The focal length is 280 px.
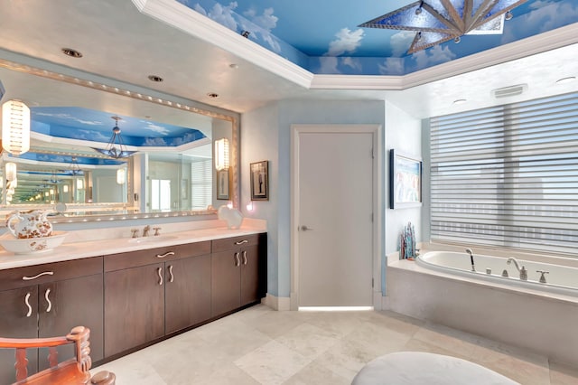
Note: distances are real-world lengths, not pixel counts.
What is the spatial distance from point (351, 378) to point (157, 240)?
80.1 inches

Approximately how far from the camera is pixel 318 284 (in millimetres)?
3100

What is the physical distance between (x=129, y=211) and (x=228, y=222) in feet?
3.33

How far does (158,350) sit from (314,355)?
1.29m

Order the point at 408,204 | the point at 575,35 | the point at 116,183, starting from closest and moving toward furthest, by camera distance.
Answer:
the point at 575,35 → the point at 116,183 → the point at 408,204

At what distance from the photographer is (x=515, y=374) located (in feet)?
6.43

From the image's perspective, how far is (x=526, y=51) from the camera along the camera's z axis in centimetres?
208

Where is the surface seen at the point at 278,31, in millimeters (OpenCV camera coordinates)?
(-90, -1402, 2412)

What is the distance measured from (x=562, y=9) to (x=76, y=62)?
3664 mm

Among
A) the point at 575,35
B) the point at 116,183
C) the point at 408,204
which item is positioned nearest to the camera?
the point at 575,35

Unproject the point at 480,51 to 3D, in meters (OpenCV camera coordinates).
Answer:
(1.60, -1.18, 2.32)

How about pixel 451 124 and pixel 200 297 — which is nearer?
pixel 200 297

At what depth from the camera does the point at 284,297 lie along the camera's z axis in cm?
311

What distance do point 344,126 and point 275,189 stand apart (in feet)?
3.40

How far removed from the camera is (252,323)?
2762 mm

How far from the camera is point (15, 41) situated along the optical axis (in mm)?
1920

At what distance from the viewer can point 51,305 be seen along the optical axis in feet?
6.05

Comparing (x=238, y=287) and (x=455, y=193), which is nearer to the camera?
(x=238, y=287)

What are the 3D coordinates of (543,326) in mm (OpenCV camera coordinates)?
(2009, 1060, 2191)

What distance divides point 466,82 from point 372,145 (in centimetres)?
102

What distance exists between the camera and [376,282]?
308cm

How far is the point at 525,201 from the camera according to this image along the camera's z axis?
318cm

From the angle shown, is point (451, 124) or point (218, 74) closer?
point (218, 74)
